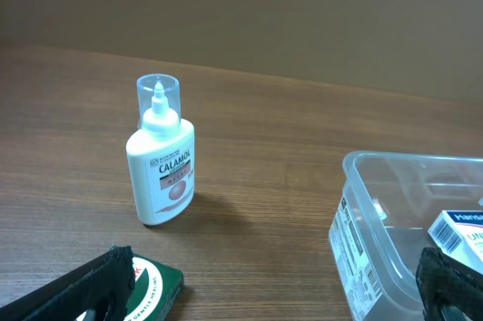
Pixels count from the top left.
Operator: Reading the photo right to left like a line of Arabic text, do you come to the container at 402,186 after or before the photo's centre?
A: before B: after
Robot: A
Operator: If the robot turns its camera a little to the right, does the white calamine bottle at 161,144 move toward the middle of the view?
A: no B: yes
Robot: A
